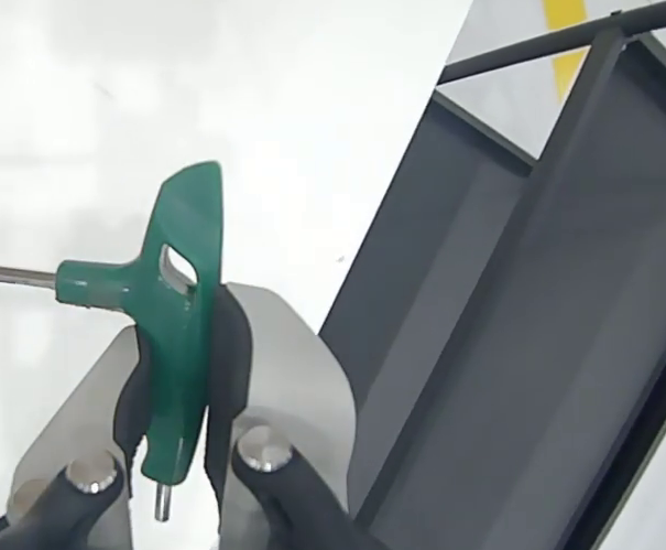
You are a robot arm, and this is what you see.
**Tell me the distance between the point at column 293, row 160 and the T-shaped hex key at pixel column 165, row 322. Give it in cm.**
around 16.0 centimetres

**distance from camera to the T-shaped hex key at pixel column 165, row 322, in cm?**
around 11.3 centimetres

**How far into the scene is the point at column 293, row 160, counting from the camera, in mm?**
around 259 millimetres

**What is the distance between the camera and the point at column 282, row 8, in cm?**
around 24.3 centimetres

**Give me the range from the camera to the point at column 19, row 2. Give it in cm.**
around 19.0 centimetres

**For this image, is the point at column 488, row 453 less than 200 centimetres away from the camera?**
yes

